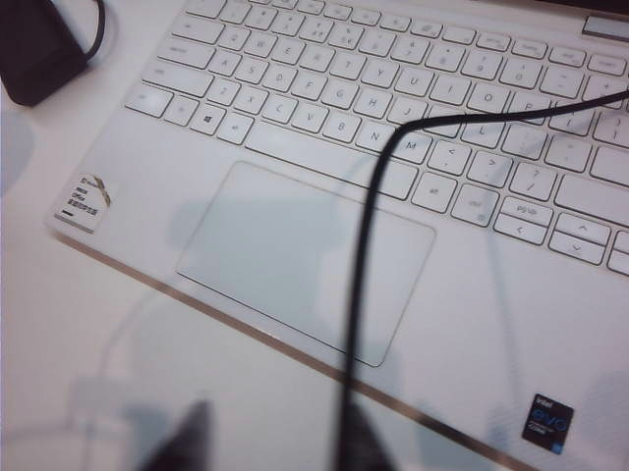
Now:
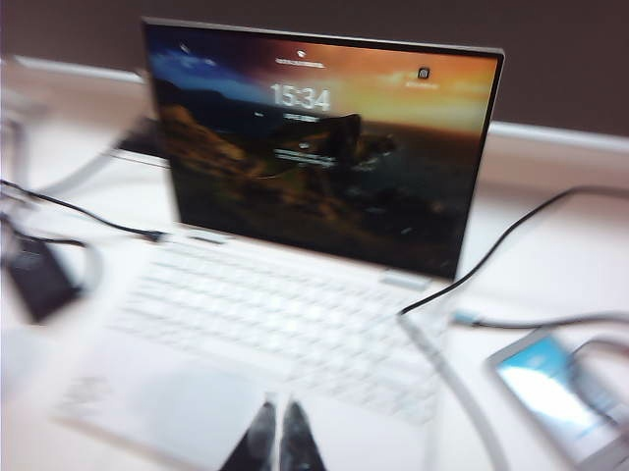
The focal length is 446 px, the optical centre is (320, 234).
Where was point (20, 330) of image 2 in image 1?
[9, 112]
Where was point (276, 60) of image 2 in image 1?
out of view
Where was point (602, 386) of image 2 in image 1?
out of view
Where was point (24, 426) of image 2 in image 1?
[15, 239]
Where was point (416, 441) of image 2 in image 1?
out of view
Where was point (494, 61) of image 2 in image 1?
out of view
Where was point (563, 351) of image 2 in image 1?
out of view
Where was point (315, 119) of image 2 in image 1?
out of view
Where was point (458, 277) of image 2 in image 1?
out of view
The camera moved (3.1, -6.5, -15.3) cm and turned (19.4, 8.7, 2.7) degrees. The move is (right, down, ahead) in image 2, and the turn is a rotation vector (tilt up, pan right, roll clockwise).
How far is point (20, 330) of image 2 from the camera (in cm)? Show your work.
In image 1: (9, 112)
Lens distortion: small
Without the rotation = (9, 112) rotated by (-19.4, -8.7, -2.7) degrees = (-95, 278)
Parallax in x = -95 − 20 = -115 px
Pixels from centre = -95 − 320 = -415 px
Depth = (focal length × move right − pixels from centre × move ahead) / parallax = (446 × 3.1 − (-415) × (-15.3)) / (-115) = (1382.6 − 6349.5) / (-115) = -4966.9 / (-115) = 43.2 cm
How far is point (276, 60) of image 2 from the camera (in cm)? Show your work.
In image 1: out of view, so can't triangulate
Depth ≈ 35.6 cm
